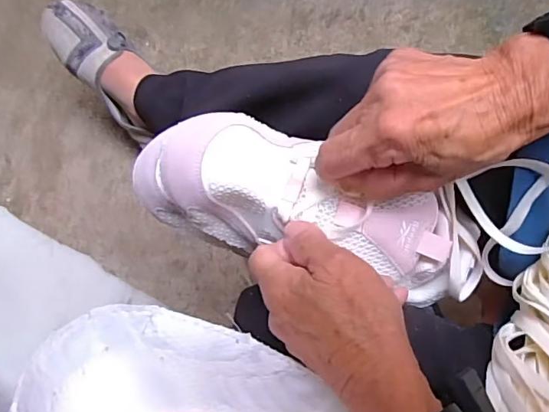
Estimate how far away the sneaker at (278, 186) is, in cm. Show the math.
Edges: (142, 148), (481, 270)
Real span parallel to the image plane ≈ 24.5 cm
Span in pixels = sqrt((481 - 142)^2 + (270 - 148)^2) = 360 px
Focal length ≈ 480 px
Depth = focal length * real span / span in pixels = 480 * 24.5 / 360 = 32.7 cm
